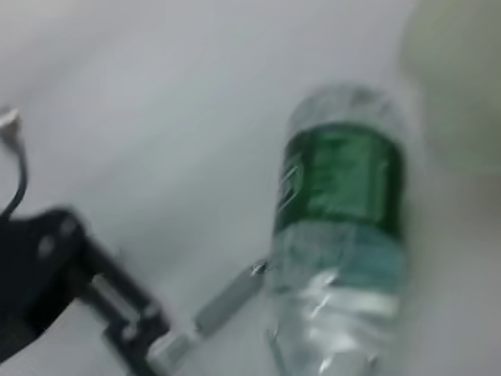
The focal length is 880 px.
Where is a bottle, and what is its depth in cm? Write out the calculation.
Location: (337, 273)
Edges: (268, 273), (404, 273)
Size in the image = 404 - 268 = 136 px
Real size: about 5.8 cm
Depth = focal length * real size / size in the image = 880 * 5.8 / 136 = 37.5 cm
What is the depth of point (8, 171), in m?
0.57
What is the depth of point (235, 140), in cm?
50.2
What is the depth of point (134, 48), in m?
0.58
